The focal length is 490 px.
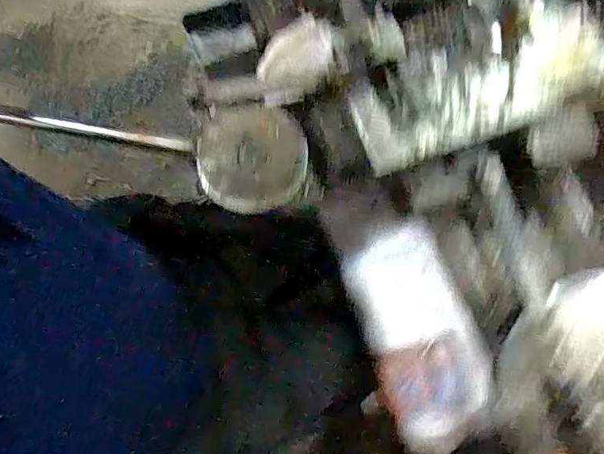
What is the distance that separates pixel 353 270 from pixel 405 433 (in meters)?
0.198

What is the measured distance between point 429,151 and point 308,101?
123mm

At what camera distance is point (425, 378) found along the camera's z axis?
1.858 feet

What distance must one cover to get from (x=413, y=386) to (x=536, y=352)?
0.543 ft

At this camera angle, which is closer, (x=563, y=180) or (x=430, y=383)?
(x=563, y=180)

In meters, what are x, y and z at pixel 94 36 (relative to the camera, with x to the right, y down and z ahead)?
(-0.585, -0.539, 1.364)

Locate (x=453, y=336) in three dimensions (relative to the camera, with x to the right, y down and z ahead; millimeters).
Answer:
(167, 120, 551)

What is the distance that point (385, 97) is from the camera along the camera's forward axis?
0.430 meters

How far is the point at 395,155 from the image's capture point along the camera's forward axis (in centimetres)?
43.3

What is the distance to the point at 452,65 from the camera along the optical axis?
43.6 cm

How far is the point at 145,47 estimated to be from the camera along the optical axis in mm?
1366

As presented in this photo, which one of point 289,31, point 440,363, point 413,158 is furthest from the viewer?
point 289,31

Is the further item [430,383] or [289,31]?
[289,31]

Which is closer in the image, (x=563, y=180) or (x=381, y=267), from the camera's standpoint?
(x=563, y=180)

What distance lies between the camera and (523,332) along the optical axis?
1.483 ft

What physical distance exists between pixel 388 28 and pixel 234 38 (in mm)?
378

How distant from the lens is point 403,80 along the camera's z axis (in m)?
0.421

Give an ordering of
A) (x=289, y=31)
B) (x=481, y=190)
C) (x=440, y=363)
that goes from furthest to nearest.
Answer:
(x=289, y=31) > (x=440, y=363) > (x=481, y=190)

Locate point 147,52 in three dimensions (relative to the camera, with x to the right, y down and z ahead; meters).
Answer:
(-0.435, -0.490, 1.364)

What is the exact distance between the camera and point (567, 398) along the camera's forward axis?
444mm

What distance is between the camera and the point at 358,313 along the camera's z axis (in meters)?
0.606

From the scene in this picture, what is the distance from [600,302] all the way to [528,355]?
0.276ft

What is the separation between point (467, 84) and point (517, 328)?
224 mm
